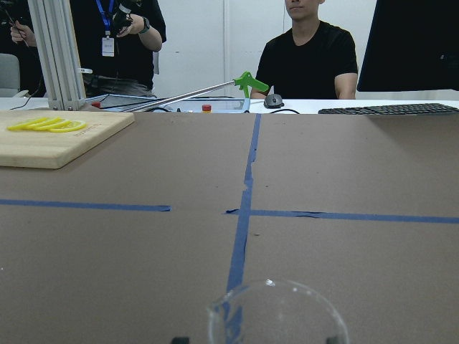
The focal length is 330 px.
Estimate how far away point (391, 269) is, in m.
0.239
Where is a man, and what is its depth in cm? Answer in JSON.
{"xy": [308, 62], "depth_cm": 158.7}
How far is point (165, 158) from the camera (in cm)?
44.9
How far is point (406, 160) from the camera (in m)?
0.439
